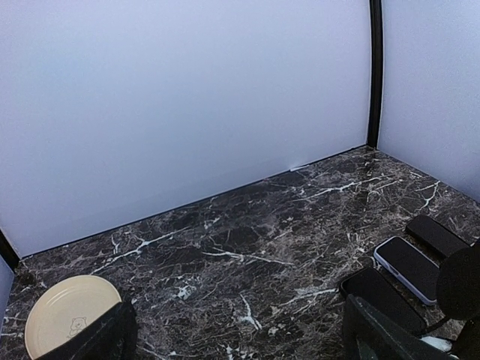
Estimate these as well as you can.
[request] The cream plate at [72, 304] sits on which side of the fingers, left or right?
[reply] Left
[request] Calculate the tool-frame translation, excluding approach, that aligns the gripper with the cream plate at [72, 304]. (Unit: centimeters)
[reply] 29.4 centimetres left and 26.2 centimetres down
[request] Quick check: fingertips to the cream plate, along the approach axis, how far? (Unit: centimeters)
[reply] 17.8 centimetres
